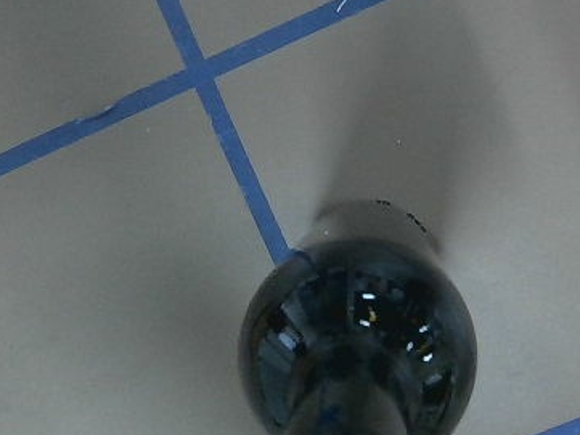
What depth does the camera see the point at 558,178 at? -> 34.6 cm.
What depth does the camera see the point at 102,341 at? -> 39.2 cm.
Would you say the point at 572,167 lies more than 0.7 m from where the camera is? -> No.
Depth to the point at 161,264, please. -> 38.1 cm.
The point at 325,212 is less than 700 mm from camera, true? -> Yes.
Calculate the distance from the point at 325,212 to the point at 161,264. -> 8.7 cm.
